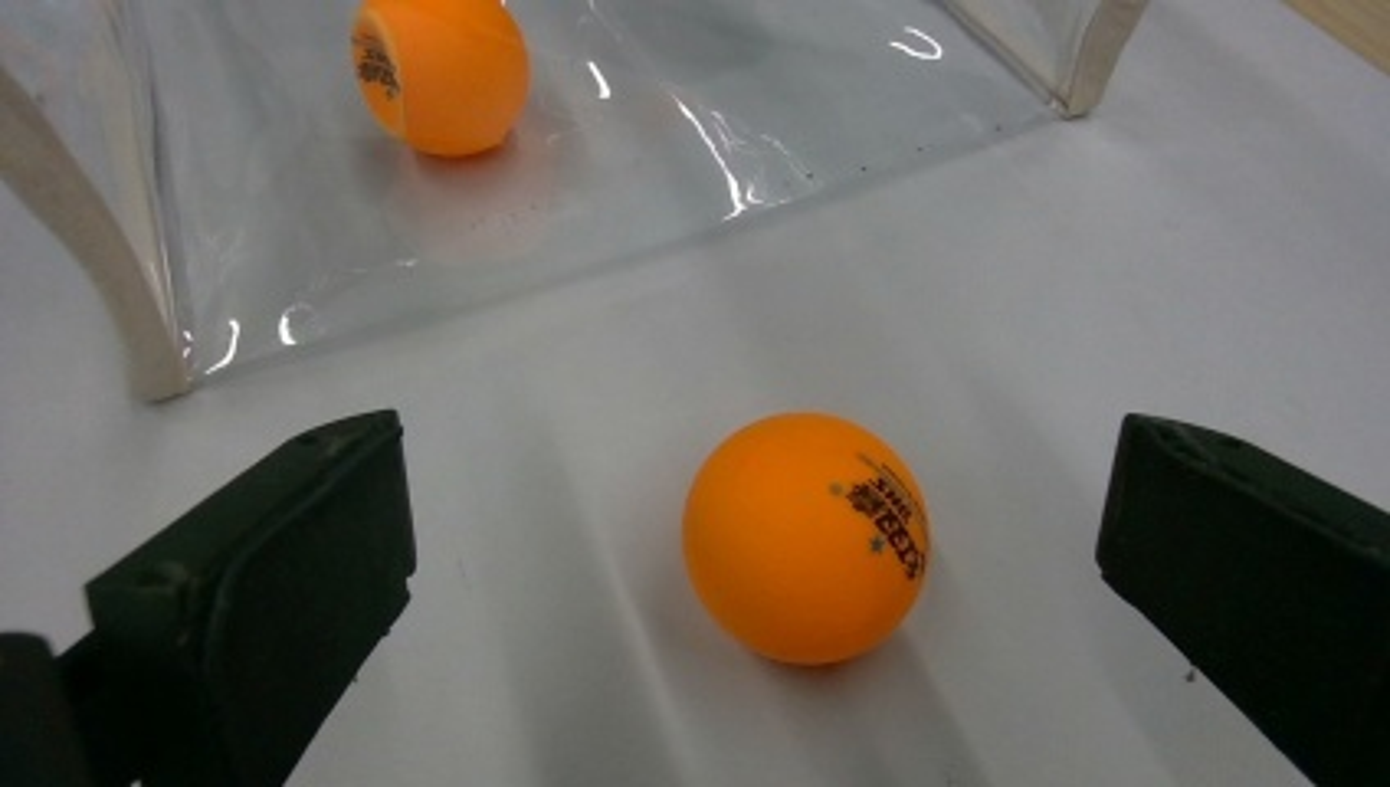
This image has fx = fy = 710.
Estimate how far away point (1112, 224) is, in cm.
18.0
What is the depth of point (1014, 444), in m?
0.147
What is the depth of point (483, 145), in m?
0.174
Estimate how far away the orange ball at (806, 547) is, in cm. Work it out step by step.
True span ≈ 3.7 cm
Edges: (806, 414), (806, 664)
Span in pixels = 664 - 414 = 250 px
Distance = focal length · true span / span in pixels = 710 · 3.7 / 250 = 10.5 cm
